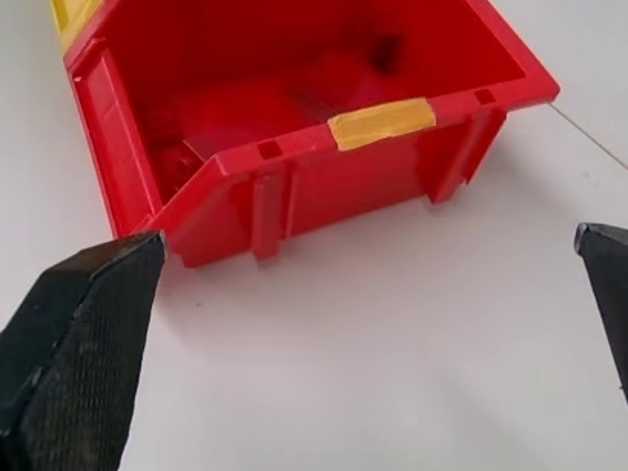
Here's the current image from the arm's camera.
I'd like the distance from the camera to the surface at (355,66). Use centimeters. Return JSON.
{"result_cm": 32.4}
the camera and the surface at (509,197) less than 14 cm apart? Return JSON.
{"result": false}
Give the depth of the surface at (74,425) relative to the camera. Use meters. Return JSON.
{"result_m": 0.068}
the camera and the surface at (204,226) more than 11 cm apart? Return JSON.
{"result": true}
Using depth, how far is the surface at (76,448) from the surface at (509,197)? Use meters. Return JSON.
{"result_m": 0.262}
